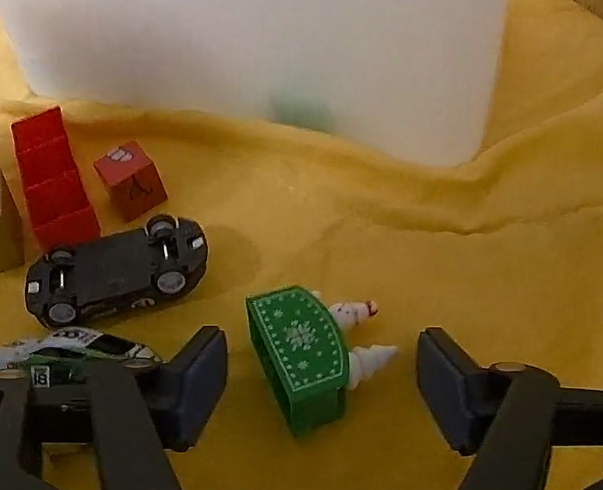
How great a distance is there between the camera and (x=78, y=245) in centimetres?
19.8

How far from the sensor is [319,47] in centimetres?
20.0

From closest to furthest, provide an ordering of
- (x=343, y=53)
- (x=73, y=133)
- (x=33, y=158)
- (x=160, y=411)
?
(x=160, y=411) → (x=343, y=53) → (x=33, y=158) → (x=73, y=133)

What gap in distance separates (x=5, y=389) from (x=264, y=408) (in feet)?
0.306

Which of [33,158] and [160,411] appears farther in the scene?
[33,158]

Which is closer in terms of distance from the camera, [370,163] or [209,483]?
[209,483]

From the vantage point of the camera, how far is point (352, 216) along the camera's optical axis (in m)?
0.208

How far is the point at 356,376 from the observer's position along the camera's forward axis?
15.6cm

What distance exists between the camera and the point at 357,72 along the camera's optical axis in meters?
0.202

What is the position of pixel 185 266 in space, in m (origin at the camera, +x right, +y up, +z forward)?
(-0.038, -0.007, 0.185)

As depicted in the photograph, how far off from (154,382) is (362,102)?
14.5cm

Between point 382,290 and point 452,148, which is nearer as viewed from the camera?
point 382,290

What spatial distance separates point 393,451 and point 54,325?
4.56 inches

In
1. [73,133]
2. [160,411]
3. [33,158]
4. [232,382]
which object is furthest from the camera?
[73,133]

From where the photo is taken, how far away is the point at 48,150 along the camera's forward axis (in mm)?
221

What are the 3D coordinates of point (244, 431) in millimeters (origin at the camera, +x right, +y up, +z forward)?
(-17, -54, 161)

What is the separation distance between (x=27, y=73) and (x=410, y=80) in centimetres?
20.4

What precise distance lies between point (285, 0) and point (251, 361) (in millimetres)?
121

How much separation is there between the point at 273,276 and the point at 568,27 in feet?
0.776

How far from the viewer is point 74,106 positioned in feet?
0.884

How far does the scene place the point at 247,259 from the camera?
20.1cm

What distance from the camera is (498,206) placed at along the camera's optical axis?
0.662ft

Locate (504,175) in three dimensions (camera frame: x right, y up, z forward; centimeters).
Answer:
(7.7, 2.6, 21.1)
